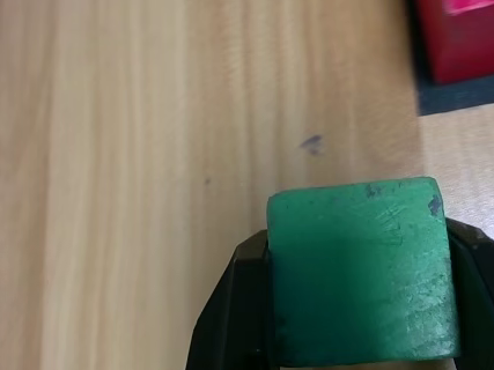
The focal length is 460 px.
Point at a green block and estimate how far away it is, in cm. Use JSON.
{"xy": [361, 257], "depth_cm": 10.8}
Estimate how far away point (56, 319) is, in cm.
17.2
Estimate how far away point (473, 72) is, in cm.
14.8
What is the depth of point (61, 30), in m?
0.195
